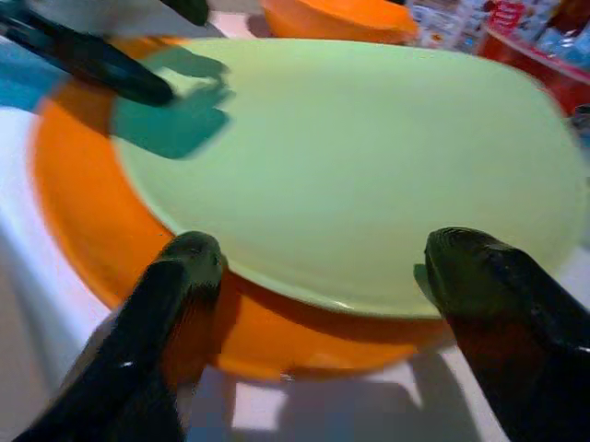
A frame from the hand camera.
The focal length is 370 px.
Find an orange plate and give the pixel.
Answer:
column 84, row 193
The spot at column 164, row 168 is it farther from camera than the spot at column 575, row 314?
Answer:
Yes.
